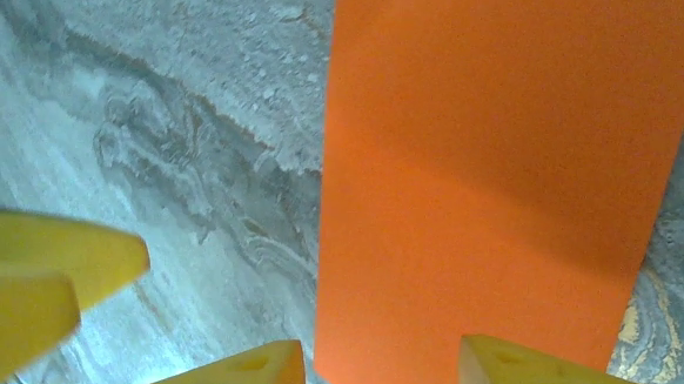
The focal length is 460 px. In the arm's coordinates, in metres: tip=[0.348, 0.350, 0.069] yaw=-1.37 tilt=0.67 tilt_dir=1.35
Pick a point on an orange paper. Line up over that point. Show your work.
Orange paper: pixel (521, 47)
Going straight down, the gripper lands at: (478, 284)
Offset right in the picture ≈ 0.010 m
Offset up in the picture ≈ 0.064 m
Picture right, in the arm's axes = (cos(yaw), sin(yaw)) = (cos(-1.37), sin(-1.37)) = (0.199, -0.980)
Picture up, in the arm's axes = (-sin(yaw), cos(yaw)) = (0.980, 0.199)
Move = offset right · picture right + offset up · picture up = 0.010 · (0.199, -0.980) + 0.064 · (0.980, 0.199) = (0.065, 0.003) m
New position = tip + move = (0.348, 0.350) + (0.065, 0.003) = (0.413, 0.353) m
Length of the move = √(0.065² + 0.003²) = 0.065 m
Already lined up (within 0.02 m)? 0.065 ≥ 0.02, so no
